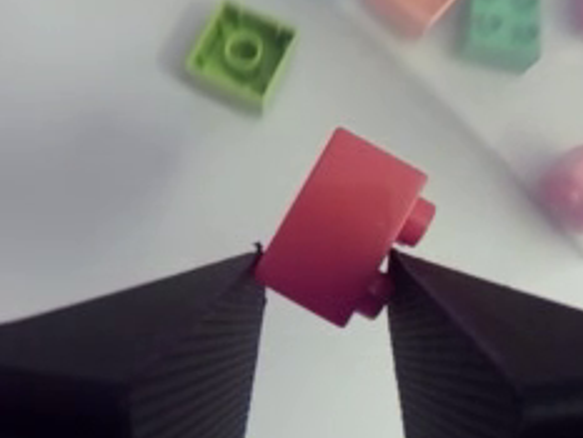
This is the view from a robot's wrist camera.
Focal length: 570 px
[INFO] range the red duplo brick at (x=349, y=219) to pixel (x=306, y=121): 12.0 cm
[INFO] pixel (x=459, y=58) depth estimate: 22.5 cm
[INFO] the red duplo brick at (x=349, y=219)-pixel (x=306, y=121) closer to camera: The red duplo brick at (x=349, y=219)
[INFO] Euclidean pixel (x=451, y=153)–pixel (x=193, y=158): 10.0 cm
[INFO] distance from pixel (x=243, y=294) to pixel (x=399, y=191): 3.3 cm
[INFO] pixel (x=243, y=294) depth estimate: 9.2 cm
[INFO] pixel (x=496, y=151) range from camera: 22.1 cm
